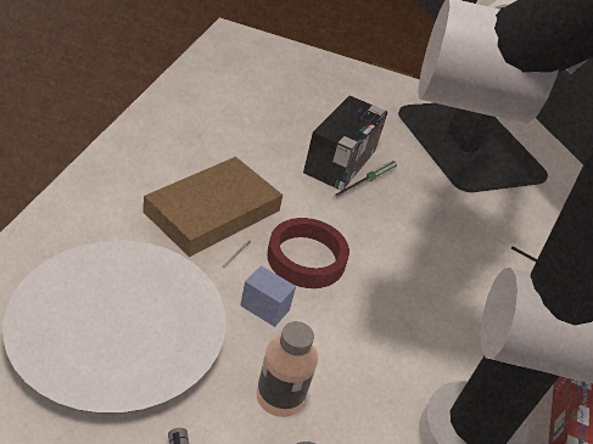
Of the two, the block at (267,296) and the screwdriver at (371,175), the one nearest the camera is the block.
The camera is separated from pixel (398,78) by one hundred twenty-one centimetres.
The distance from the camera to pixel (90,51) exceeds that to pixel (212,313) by two hundred three centimetres.
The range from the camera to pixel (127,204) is eighty-five centimetres.
